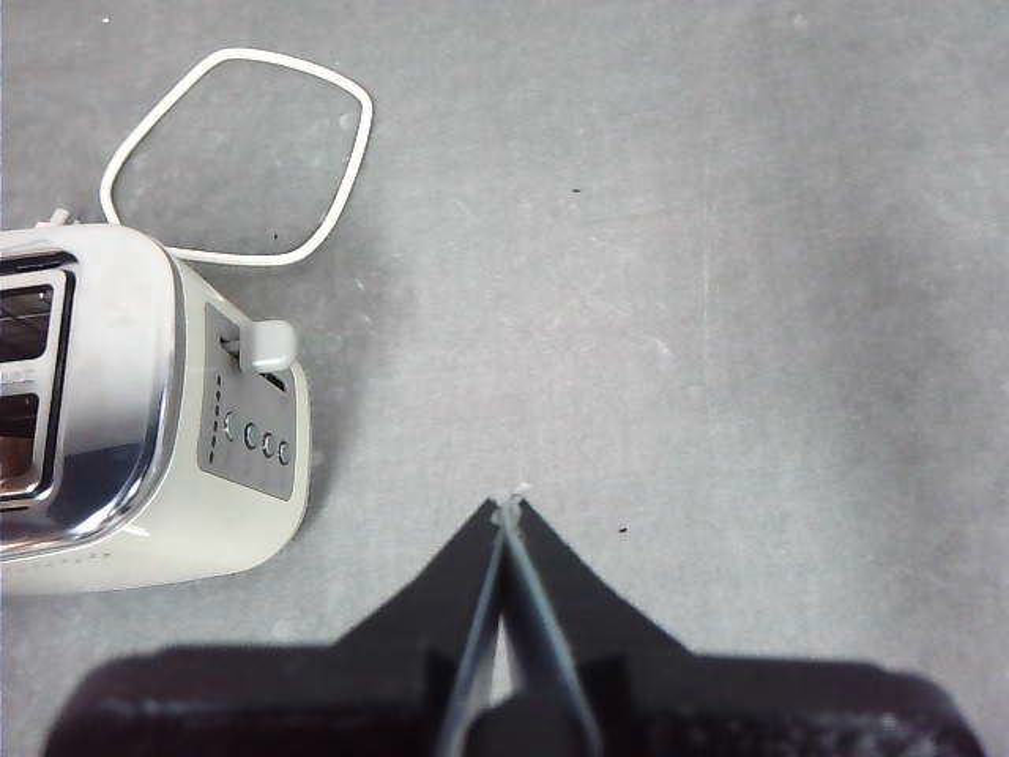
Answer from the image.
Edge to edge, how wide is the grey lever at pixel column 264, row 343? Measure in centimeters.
3.5
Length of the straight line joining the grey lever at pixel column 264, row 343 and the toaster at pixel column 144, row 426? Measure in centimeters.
7.3
